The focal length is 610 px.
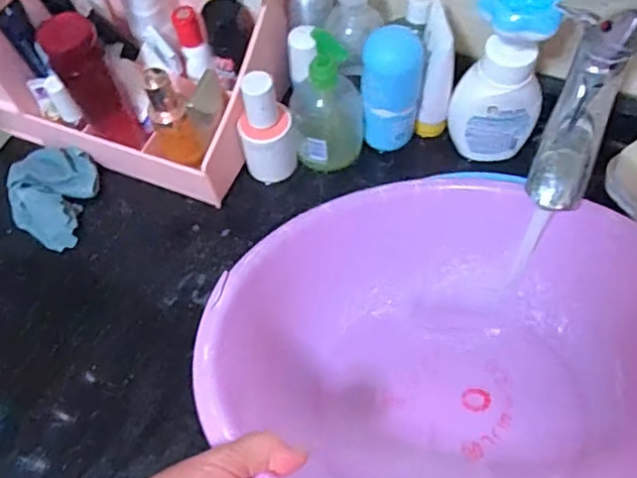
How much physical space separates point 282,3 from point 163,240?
0.838 ft

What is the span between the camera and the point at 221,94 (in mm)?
549

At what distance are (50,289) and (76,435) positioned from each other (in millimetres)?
145

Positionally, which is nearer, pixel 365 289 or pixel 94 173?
pixel 365 289

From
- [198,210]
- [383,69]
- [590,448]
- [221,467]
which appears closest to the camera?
[221,467]

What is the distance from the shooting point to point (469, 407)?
46.5 centimetres

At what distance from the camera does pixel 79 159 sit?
61.6cm

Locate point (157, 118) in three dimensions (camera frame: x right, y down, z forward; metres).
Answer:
(-0.146, -0.109, 0.548)

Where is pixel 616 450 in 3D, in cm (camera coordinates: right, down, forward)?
(20.4, 14.5, 41.3)

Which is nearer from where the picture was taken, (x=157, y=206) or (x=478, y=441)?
(x=478, y=441)

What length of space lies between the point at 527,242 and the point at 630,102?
188 millimetres

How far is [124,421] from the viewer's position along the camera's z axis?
514 mm

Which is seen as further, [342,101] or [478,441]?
[342,101]

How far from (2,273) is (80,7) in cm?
26.8

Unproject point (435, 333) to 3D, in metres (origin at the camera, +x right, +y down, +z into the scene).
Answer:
(0.101, 0.082, 0.524)

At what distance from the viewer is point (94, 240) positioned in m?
0.60

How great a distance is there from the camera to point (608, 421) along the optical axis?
1.425 feet

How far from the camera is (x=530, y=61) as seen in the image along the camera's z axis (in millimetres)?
521

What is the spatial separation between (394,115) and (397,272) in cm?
15.0

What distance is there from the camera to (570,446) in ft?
1.39

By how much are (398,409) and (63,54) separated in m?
0.39

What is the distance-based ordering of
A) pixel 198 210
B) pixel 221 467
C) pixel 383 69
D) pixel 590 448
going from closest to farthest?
1. pixel 221 467
2. pixel 590 448
3. pixel 383 69
4. pixel 198 210

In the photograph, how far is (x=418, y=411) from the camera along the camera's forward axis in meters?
0.47
